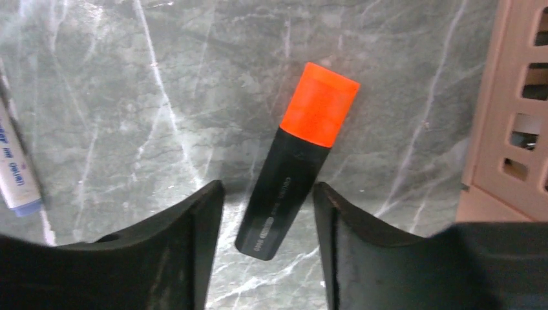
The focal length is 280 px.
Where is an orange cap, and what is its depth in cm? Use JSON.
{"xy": [324, 95], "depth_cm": 12.5}
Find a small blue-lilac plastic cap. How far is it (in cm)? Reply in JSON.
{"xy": [29, 208], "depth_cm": 14.8}
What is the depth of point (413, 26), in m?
0.129
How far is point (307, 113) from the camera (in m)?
0.127
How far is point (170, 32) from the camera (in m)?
0.130
